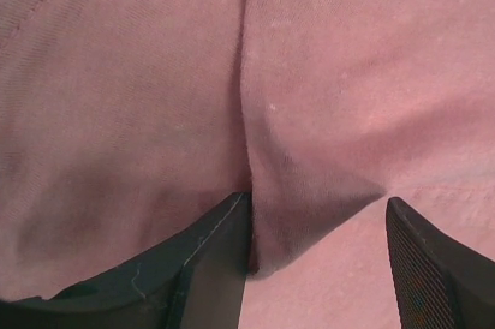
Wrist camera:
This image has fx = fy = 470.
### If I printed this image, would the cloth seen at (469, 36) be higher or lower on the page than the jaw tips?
higher

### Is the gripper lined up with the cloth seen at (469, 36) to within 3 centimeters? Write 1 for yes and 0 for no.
0

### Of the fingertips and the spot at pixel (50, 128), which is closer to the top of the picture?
the spot at pixel (50, 128)

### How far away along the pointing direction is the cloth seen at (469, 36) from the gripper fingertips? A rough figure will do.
6 centimeters

